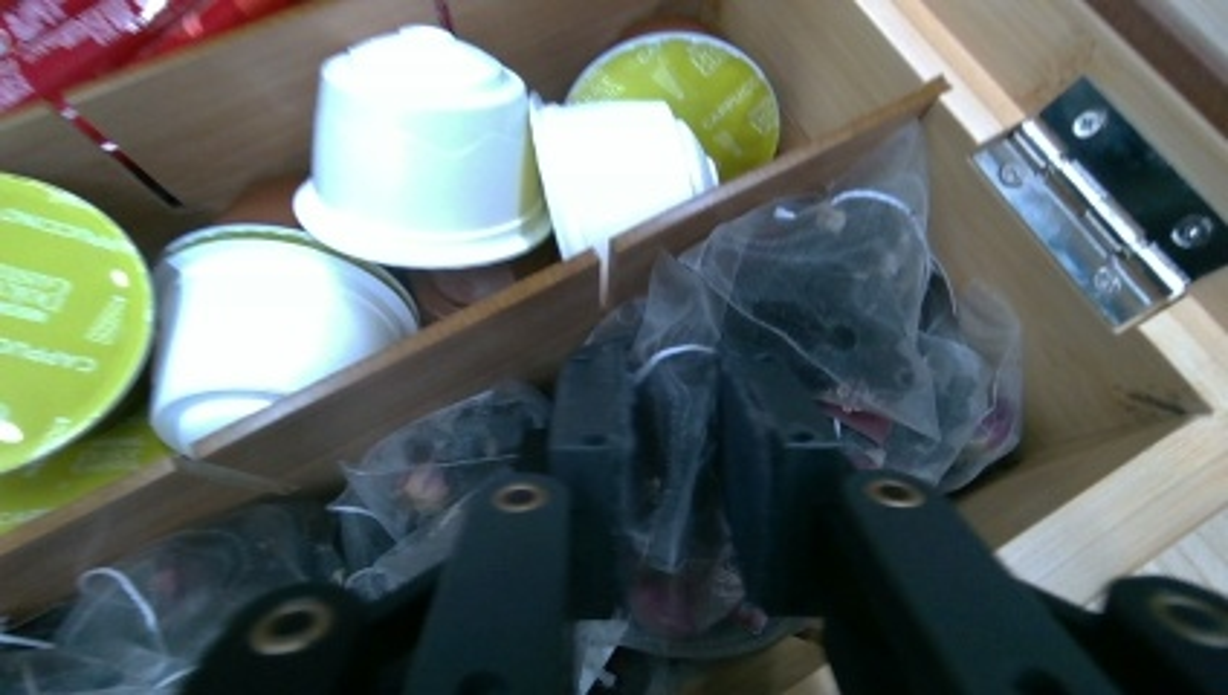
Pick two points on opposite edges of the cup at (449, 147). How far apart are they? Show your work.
Real size ≈ 4.0 cm
Edges: (314, 147), (531, 147)
Size in pixels = 531 - 314 = 217 px
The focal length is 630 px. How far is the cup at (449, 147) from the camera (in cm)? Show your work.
Depth = focal length × real size / size in pixels = 630 × 4.0 / 217 = 11.6 cm
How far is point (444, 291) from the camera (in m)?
0.133
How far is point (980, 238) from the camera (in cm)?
11.6
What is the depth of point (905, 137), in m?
0.113
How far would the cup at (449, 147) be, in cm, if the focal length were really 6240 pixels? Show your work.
Depth = focal length × real size / size in pixels = 6240 × 4.0 / 217 = 115.0 cm
